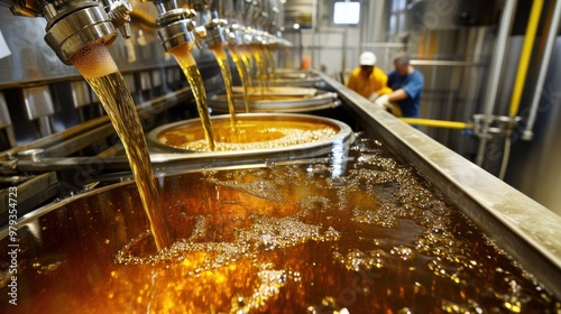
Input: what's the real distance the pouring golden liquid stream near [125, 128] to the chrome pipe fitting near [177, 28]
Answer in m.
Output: 0.380 meters
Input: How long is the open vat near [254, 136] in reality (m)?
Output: 0.749 meters
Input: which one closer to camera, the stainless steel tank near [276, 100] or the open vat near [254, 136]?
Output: the open vat
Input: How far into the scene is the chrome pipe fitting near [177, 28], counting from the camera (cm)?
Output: 102.6 centimeters
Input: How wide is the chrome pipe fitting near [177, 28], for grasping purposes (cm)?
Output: 10.2 centimeters
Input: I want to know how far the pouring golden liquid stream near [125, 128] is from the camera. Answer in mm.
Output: 768 millimeters
